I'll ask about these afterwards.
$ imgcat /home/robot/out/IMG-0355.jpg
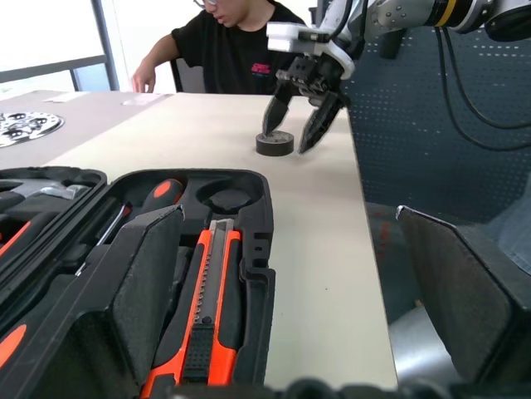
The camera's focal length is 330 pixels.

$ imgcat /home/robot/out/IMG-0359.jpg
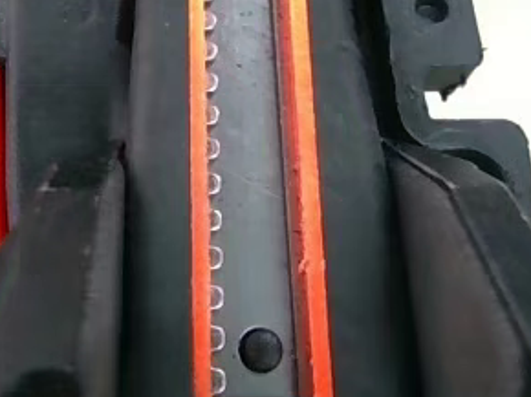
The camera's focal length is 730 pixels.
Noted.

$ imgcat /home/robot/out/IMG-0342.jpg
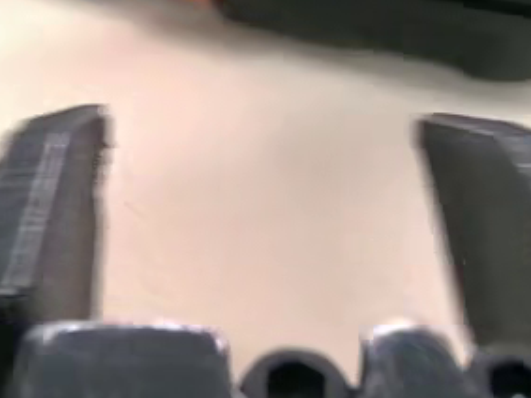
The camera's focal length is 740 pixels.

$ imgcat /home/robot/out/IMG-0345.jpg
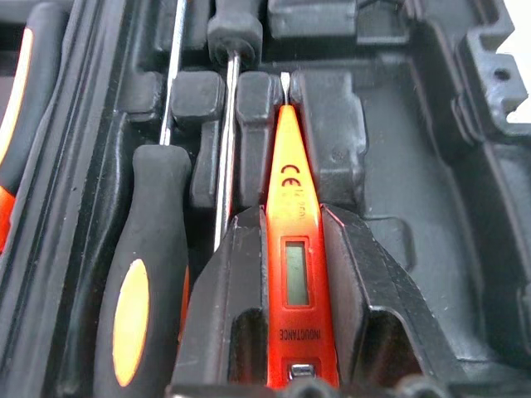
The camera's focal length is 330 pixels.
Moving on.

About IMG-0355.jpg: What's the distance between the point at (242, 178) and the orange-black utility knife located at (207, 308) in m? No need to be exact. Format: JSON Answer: {"estimate_m": 0.14}
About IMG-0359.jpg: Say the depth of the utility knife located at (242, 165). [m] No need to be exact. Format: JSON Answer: {"estimate_m": 0.09}
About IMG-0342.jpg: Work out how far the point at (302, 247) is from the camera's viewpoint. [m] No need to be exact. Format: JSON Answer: {"estimate_m": 0.15}
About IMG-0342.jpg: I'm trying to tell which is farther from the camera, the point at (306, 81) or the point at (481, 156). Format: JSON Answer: {"estimate": "point at (306, 81)"}
